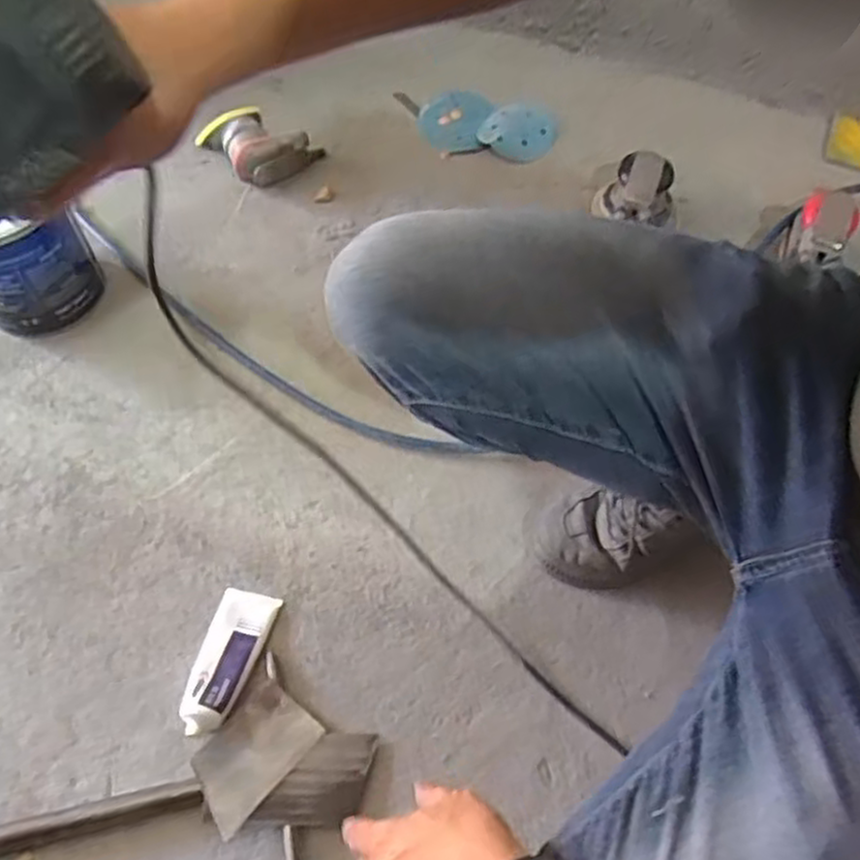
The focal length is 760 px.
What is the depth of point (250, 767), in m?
0.68
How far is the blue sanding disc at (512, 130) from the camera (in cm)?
111.4
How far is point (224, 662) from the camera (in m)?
0.70
